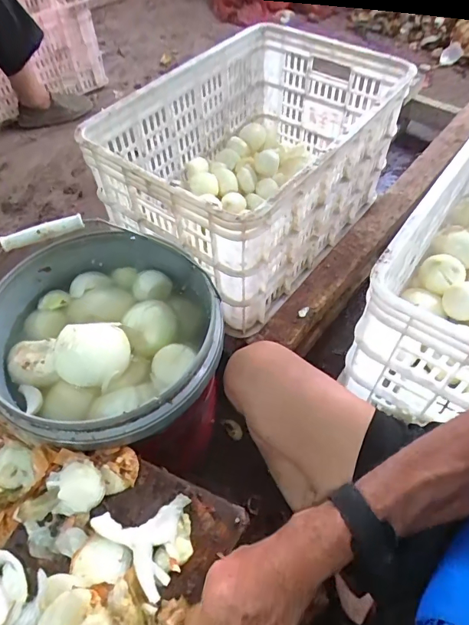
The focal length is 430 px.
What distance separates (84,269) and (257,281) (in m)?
0.262

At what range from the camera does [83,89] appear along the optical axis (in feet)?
4.521

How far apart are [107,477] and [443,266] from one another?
0.584m

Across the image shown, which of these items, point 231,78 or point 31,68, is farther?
point 31,68

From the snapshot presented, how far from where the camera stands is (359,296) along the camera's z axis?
979 millimetres

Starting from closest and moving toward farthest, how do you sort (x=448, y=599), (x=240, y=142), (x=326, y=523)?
(x=448, y=599)
(x=326, y=523)
(x=240, y=142)

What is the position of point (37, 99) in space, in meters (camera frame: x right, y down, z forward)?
(-0.573, -0.620, 1.237)

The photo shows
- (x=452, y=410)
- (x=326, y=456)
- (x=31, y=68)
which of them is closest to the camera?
(x=326, y=456)

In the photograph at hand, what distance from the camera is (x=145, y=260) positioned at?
630mm

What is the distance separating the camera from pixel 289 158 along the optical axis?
931 millimetres

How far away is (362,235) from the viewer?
875 millimetres

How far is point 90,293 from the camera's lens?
2.056 ft

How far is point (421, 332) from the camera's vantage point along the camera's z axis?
456 millimetres

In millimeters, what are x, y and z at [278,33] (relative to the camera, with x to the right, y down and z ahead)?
(81, -516, 786)

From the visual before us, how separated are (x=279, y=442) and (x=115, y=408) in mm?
207

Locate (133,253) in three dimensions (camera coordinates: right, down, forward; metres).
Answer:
(-0.146, -0.086, 0.619)

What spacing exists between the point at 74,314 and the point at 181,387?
21.9cm

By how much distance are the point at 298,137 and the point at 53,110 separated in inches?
29.60

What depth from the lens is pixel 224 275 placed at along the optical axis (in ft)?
2.081

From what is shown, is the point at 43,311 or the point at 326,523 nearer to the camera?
the point at 326,523

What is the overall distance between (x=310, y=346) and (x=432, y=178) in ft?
1.727

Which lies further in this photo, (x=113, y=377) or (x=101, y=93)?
(x=101, y=93)

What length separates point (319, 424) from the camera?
1.600 ft
